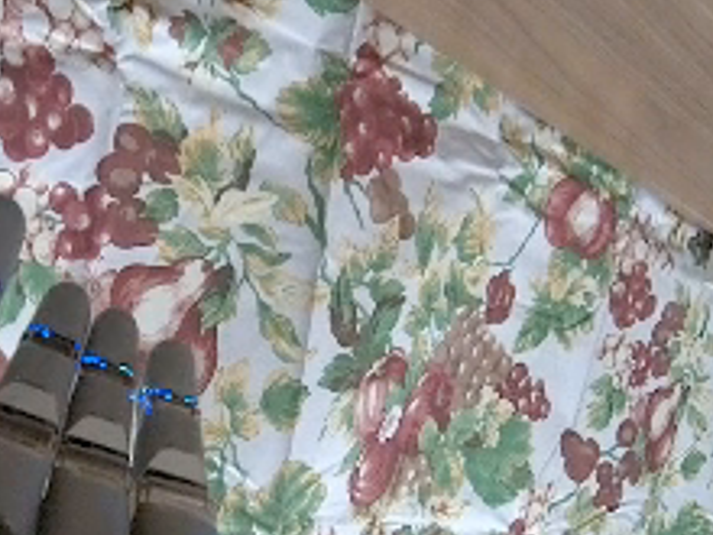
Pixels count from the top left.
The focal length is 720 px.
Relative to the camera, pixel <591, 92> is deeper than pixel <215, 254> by 101 mm.
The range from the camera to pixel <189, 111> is 468 mm.
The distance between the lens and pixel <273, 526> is 483 mm.
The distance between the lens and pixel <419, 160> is 559 mm.
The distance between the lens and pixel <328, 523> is 557 mm.
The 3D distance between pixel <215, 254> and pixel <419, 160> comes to 168 mm.
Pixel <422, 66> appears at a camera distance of 560 mm.
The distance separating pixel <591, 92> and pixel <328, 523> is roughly 345 mm.
